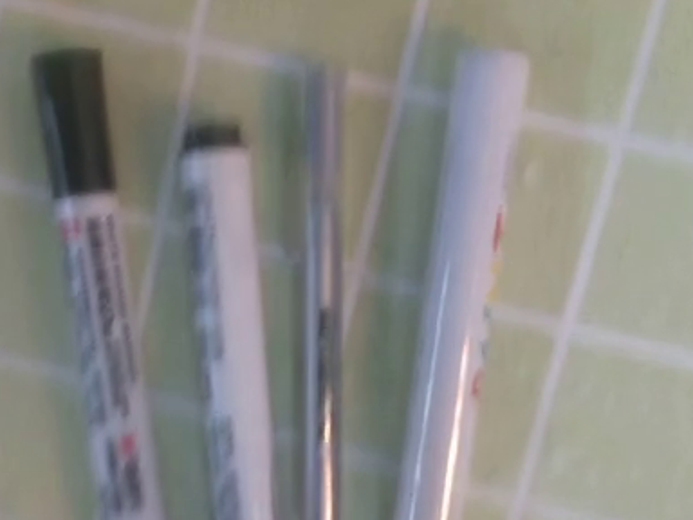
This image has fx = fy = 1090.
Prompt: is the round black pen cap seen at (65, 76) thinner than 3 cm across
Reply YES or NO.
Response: YES

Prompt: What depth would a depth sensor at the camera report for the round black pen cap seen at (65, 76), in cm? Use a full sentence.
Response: The camera is separated from the round black pen cap seen at (65, 76) by 23.9 cm.

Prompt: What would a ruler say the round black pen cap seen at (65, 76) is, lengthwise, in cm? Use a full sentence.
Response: Based on the photo, the length of the round black pen cap seen at (65, 76) is estimated at 3.1 cm.

